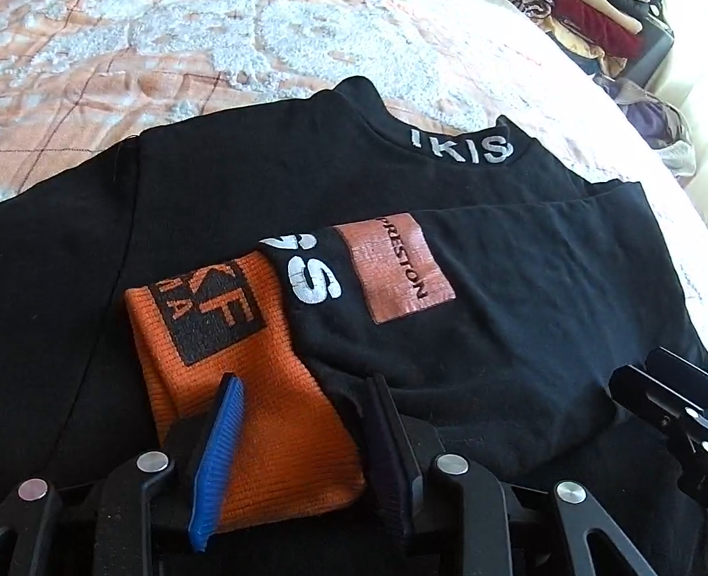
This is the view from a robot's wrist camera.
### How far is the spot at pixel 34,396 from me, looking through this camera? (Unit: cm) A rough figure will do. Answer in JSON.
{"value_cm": 9}

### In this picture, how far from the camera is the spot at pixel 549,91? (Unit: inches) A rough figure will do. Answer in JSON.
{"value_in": 18}

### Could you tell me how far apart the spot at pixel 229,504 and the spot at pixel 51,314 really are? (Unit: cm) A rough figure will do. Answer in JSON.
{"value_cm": 8}

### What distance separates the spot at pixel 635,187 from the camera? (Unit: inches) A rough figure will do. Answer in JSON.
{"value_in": 11}

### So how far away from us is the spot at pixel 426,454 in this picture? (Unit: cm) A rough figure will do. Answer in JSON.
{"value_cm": 8}

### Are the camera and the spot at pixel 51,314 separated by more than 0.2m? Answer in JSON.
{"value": false}

